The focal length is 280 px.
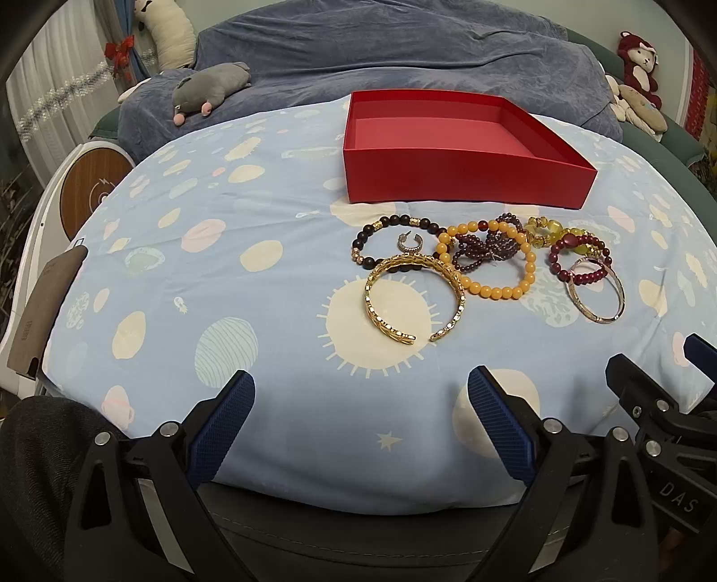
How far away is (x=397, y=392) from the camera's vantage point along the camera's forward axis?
0.431 feet

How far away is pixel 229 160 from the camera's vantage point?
0.324 metres

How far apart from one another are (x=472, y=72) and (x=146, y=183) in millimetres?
1294

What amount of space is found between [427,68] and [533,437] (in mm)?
1377

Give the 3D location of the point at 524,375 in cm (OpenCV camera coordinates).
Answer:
(9.0, 4.6, 12.7)

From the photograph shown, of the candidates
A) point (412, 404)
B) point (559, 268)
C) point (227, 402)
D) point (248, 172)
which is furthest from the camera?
point (248, 172)

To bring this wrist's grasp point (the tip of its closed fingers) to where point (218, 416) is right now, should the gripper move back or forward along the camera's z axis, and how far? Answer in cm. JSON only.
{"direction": "back", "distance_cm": 5.1}

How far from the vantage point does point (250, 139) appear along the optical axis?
36.5cm

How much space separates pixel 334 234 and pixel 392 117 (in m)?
0.278

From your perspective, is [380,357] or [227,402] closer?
[227,402]

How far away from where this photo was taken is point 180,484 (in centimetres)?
4.3

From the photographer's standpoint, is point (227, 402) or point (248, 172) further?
point (248, 172)

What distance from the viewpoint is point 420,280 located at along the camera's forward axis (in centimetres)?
17.3

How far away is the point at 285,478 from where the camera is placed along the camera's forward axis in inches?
4.27

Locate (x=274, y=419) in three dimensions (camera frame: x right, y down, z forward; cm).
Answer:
(-4.4, 6.6, 12.7)

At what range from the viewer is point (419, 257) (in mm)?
172

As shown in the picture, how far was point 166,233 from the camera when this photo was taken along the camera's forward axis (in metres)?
0.237

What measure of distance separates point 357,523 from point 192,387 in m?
0.121

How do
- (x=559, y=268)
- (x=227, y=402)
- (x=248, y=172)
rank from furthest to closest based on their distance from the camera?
(x=248, y=172) > (x=559, y=268) > (x=227, y=402)

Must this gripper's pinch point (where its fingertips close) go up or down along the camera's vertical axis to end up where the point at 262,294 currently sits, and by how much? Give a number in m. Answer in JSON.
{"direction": "up", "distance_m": 0.032}

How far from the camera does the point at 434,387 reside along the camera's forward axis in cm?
13.1

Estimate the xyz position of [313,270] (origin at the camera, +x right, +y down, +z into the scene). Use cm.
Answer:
(-3.1, -1.4, 18.5)

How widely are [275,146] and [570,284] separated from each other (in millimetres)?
371

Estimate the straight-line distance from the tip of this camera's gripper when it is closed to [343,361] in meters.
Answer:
0.016

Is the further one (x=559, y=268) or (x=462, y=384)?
(x=559, y=268)

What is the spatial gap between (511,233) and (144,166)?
662 mm

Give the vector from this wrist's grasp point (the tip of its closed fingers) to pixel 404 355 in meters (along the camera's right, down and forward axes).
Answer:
(0.025, 0.000, 0.013)
